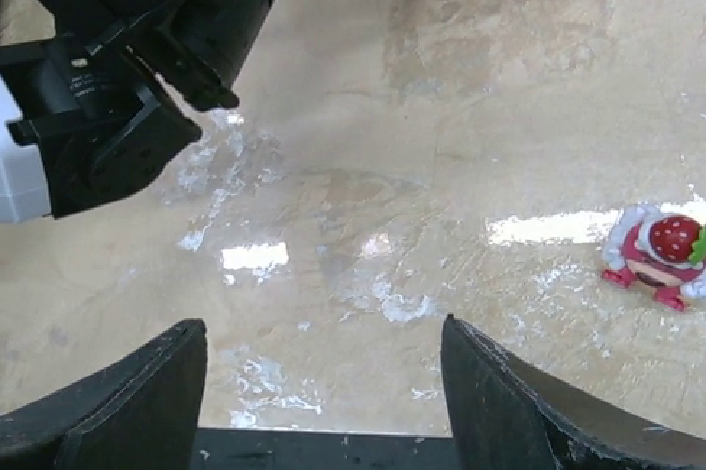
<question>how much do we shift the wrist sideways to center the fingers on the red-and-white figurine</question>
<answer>right: 15.2 centimeters</answer>
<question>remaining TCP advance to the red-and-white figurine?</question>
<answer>8.1 centimeters</answer>
